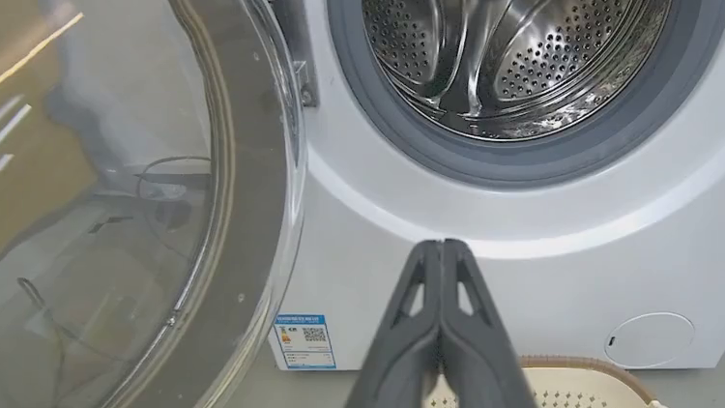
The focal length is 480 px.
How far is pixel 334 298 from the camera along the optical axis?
0.57m

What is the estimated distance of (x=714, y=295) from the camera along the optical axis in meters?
0.49

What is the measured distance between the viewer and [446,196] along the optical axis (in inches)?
19.38

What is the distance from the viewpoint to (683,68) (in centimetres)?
37.9

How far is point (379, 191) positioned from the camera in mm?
502

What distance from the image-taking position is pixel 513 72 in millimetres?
762

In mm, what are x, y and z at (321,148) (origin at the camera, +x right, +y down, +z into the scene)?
(-41, -54, 485)

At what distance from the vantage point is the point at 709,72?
14.87 inches

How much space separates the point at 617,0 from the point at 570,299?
411 mm

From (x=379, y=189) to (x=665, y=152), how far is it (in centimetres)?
29.3

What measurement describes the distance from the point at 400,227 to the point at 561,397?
0.26m

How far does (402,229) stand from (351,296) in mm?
115

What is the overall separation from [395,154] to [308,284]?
194 mm

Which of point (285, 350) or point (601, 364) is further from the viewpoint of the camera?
point (285, 350)

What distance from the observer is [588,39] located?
64.2 centimetres

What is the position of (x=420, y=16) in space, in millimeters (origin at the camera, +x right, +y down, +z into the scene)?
(91, -298, 756)

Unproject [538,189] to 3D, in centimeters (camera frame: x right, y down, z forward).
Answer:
(18.1, -1.6, 46.9)

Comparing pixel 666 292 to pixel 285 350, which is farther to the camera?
pixel 285 350

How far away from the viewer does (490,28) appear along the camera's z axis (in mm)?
744

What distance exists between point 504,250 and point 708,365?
1.174 ft

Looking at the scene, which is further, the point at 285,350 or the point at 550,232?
the point at 285,350
